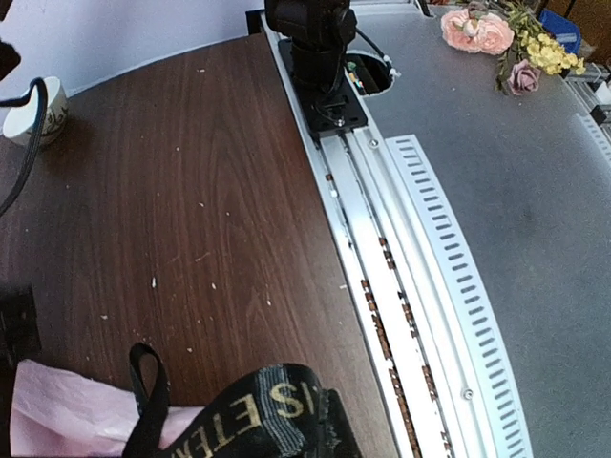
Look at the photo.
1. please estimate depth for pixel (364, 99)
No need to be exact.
368 millimetres
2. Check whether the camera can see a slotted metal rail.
yep
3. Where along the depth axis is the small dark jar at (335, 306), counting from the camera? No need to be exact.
I can't answer that: there isn't a small dark jar in the photo.
